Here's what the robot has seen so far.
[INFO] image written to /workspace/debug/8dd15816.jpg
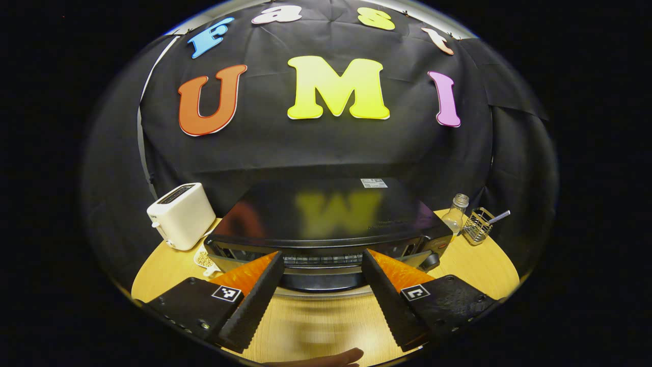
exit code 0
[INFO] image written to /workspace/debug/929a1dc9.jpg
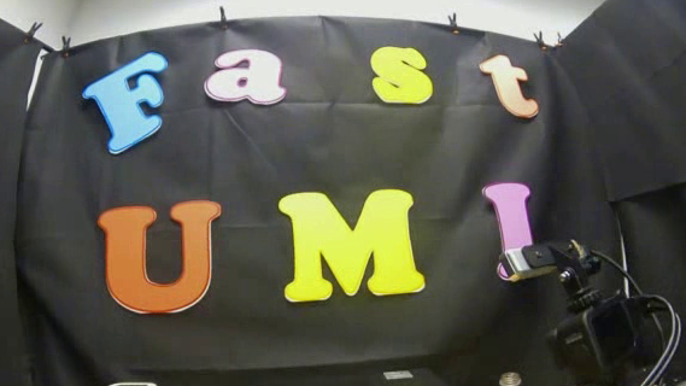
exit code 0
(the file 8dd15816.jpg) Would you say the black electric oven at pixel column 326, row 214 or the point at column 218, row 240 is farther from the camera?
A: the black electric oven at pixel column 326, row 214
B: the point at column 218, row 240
A
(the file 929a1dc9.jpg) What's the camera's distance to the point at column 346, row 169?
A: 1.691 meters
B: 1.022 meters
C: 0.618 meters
B
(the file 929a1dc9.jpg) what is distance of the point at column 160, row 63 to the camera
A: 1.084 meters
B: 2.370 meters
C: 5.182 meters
A
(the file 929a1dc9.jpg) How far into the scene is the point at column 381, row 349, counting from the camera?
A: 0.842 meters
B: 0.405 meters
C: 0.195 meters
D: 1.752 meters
A
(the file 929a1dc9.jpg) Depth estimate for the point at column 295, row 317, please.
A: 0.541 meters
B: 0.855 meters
B
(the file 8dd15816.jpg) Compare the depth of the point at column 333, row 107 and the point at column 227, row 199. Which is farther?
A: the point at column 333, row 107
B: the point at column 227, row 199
B
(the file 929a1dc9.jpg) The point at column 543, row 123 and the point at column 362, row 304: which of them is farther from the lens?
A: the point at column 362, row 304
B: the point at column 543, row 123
B
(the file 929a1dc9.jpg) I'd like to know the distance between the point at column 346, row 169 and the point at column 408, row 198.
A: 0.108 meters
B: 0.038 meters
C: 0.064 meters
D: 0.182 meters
D
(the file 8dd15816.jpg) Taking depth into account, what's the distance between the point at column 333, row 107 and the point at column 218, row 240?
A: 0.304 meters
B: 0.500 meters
B
